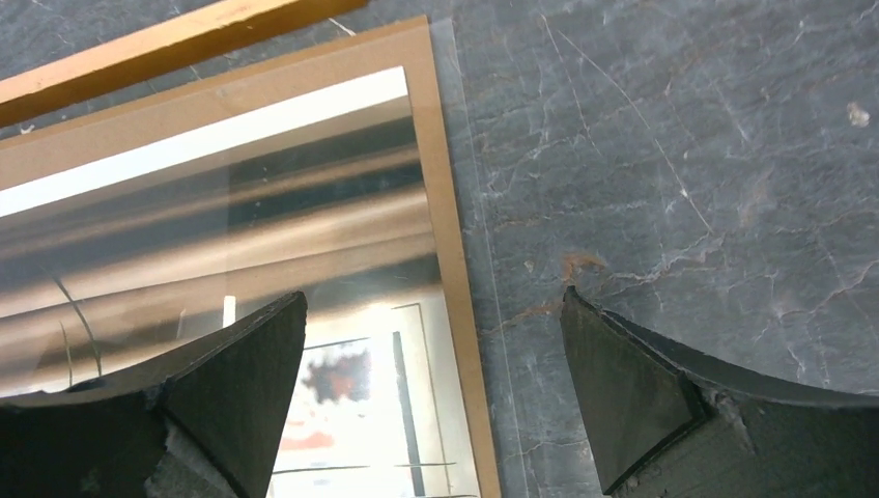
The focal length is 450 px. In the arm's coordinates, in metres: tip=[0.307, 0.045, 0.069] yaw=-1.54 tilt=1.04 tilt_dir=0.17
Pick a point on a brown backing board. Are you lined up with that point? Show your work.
Brown backing board: pixel (126, 127)
Spot straight below the gripper: (463, 303)
Error right in the picture ≈ -0.201 m
Error up in the picture ≈ 0.105 m
Picture right, in the arm's axes = (cos(yaw), sin(yaw)) = (cos(-1.54), sin(-1.54)) = (0.031, -1.000)
Picture up, in the arm's axes = (-sin(yaw), cos(yaw)) = (1.000, 0.031)
Move = error right * picture right + error up * picture up = -0.201 * (0.031, -1.000) + 0.105 * (1.000, 0.031) = (0.099, 0.204) m
Target = tip + move = (0.307, 0.045) + (0.099, 0.204) = (0.406, 0.249) m
Length of the move = sqrt(0.099^2 + 0.204^2) = 0.227 m
Lined up (within 0.02 m)? 0.227 >= 0.02, so no
